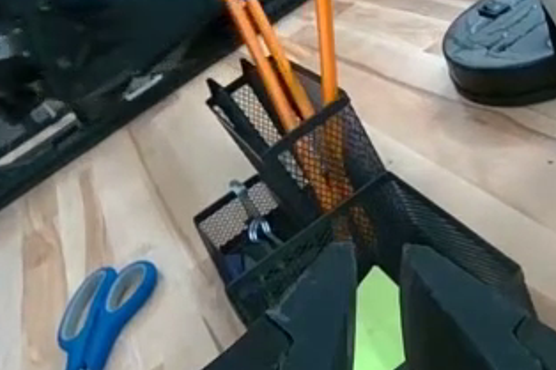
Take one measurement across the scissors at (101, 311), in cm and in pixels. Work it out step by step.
True size ≈ 8.3 cm
Edge pixels: (65, 369), (131, 264)
Size in pixels = sqrt((131 - 65)^2 + (369 - 264)^2) = 124 px
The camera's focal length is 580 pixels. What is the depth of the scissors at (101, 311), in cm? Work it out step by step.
Depth = focal length * true size / size in pixels = 580 * 8.3 / 124 = 38.8 cm
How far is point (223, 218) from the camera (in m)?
0.379
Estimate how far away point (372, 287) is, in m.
0.316
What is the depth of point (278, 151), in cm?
27.2
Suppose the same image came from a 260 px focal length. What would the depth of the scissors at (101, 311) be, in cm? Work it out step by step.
Depth = focal length * true size / size in pixels = 260 * 8.3 / 124 = 17.4 cm
